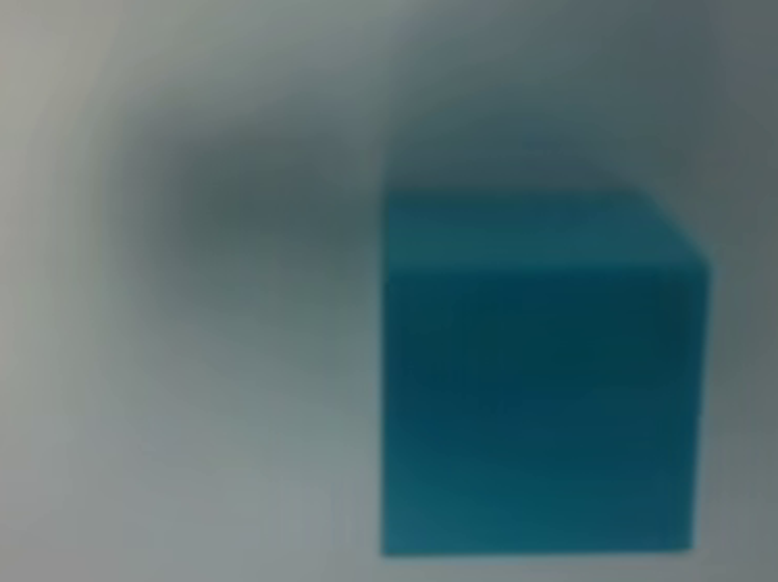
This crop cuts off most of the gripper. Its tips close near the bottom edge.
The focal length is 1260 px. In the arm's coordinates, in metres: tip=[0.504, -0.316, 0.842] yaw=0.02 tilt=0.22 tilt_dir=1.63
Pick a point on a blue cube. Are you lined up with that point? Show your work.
Blue cube: pixel (548, 312)
Where the gripper would land: (403, 417)
Offset right in the picture ~ 0.018 m
Offset up in the picture ~ 0.014 m
Picture right, in the arm's axes = (cos(yaw), sin(yaw)) = (cos(0.02), sin(0.02)) = (1.000, 0.020)
Picture up, in the arm's axes = (-sin(yaw), cos(yaw)) = (-0.020, 1.000)
Move = offset right * picture right + offset up * picture up = 0.018 * (1.000, 0.020) + 0.014 * (-0.020, 1.000) = (0.018, 0.014) m
Target = tip + move = (0.504, -0.316) + (0.018, 0.014) = (0.522, -0.302) m
Distance to move = sqrt(0.018**2 + 0.014**2) = 0.023 m
Lined up (within 0.02 m)? 0.023 >= 0.02, so no
